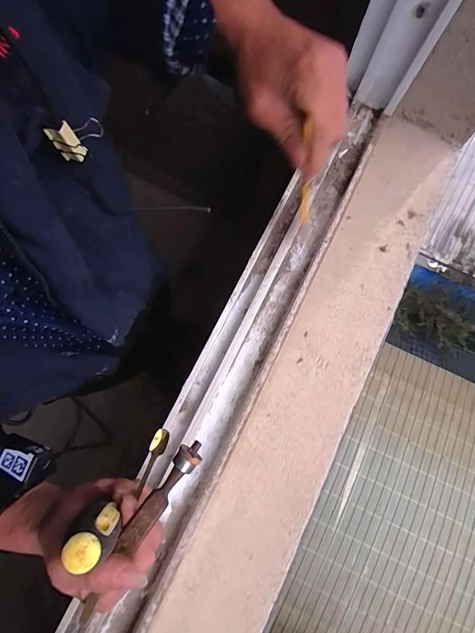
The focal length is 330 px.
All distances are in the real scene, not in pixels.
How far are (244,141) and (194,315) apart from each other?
2.276 feet

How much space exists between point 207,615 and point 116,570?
0.198 meters

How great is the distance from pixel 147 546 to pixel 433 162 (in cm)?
57.1

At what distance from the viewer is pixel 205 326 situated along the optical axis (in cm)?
140.0

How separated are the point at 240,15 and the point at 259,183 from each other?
1.052 meters

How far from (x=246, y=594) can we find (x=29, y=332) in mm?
356

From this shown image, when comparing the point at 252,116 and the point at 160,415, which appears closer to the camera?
the point at 252,116

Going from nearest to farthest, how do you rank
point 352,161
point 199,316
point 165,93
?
point 352,161 < point 165,93 < point 199,316

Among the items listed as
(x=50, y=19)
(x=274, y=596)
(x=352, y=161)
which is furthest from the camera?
(x=352, y=161)

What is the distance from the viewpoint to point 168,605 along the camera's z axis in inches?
14.01

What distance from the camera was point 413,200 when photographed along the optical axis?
1.509 feet

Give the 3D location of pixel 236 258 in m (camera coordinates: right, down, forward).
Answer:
(-0.003, -0.251, 1.435)

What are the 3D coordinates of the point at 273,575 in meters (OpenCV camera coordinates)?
(0.040, 0.288, 0.366)

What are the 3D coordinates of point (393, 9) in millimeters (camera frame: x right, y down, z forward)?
(164, -322, 346)

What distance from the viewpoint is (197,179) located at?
132.7 centimetres

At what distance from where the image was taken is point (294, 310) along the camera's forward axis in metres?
0.376

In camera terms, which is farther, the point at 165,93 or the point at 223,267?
the point at 223,267

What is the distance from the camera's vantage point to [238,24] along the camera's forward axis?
0.853 ft

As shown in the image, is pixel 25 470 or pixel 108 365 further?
pixel 108 365

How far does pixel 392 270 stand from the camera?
440mm

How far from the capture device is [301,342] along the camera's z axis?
0.415m

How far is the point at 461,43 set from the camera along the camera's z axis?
367 millimetres

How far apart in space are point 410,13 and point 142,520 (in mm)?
542
